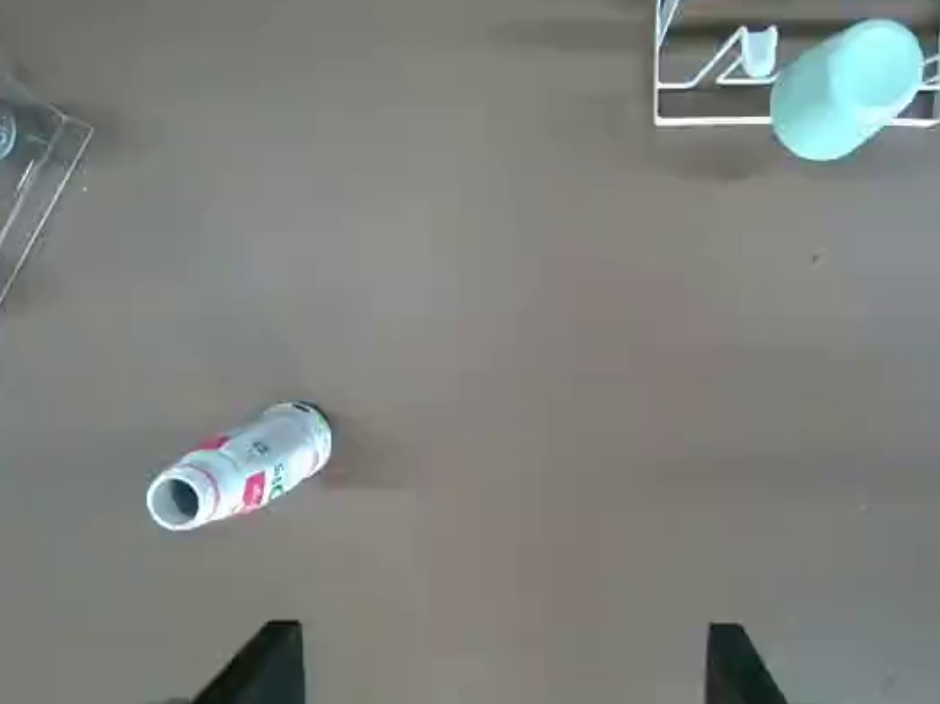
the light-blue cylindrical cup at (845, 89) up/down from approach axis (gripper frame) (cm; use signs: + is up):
20.6
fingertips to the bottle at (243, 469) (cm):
35.3
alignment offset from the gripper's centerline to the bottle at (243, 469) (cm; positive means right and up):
[-19.7, -2.7]
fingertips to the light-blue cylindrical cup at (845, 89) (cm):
38.8
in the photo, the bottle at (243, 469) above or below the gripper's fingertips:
above
